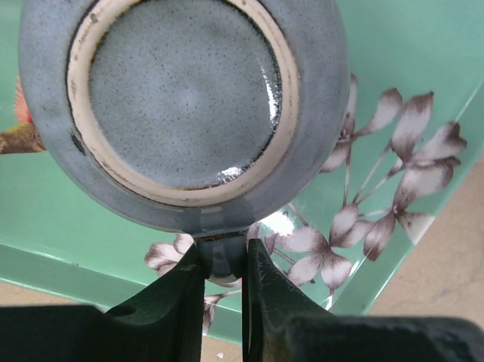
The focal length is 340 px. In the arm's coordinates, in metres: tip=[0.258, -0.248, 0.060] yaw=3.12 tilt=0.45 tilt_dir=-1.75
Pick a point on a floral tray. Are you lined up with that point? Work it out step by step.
Floral tray: at (8, 210)
Going straight down, the gripper lands at: (229, 204)
Gap right in the picture ≈ -0.122 m
Gap up in the picture ≈ -0.002 m
Picture right, in the arm's axes = (cos(yaw), sin(yaw)) = (cos(3.12), sin(3.12)) = (-1.000, 0.022)
Picture up, in the arm's axes = (-sin(yaw), cos(yaw)) = (-0.022, -1.000)
Move = gap right × picture right + gap up × picture up = -0.122 × (-1.000, 0.022) + (-0.002) × (-0.022, -1.000) = (0.122, -0.001) m
New position = tip + move = (0.258, -0.248) + (0.122, -0.001) = (0.380, -0.249) m
Distance to move = √(0.122² + (-0.001)²) = 0.122 m
Lined up (within 0.02 m)? 0.122 ≥ 0.02, so no
